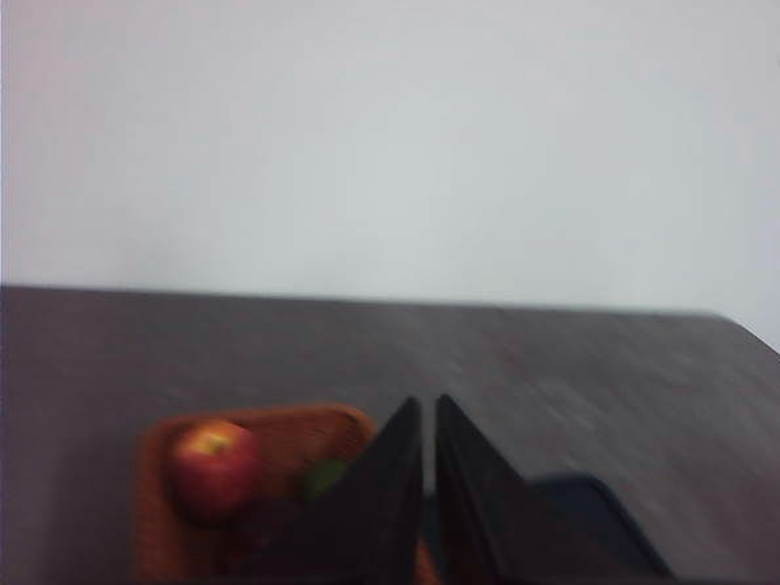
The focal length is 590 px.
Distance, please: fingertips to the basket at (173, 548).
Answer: 0.399 m
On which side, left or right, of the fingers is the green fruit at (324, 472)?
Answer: left
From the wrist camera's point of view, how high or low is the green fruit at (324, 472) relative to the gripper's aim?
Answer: 0.255 m down
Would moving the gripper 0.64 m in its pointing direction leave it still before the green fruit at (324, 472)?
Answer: no
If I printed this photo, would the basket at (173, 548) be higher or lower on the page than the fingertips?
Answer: lower
